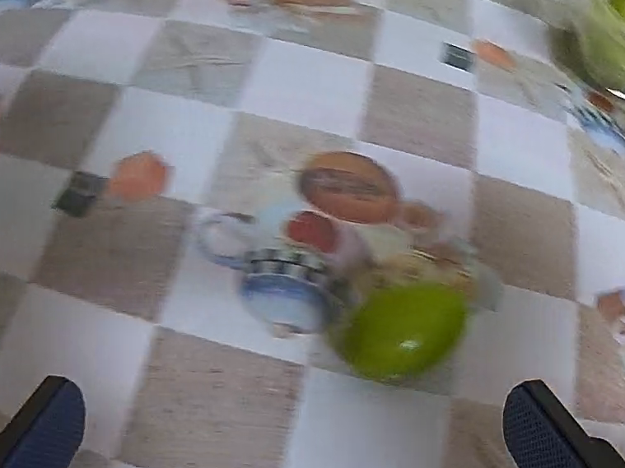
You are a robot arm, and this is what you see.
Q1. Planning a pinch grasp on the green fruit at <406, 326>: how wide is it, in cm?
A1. about 3.5 cm

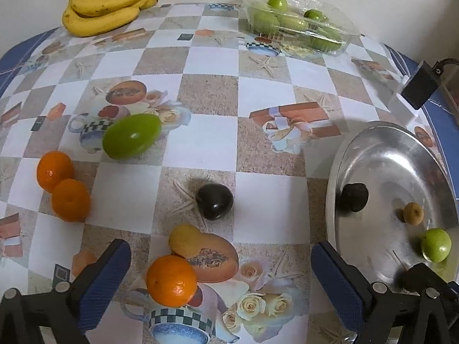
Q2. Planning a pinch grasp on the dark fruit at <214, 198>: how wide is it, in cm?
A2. about 2.6 cm

